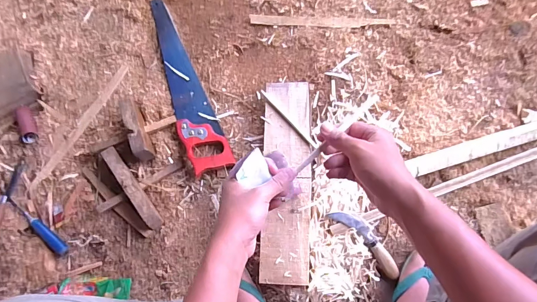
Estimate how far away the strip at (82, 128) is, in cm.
80.8
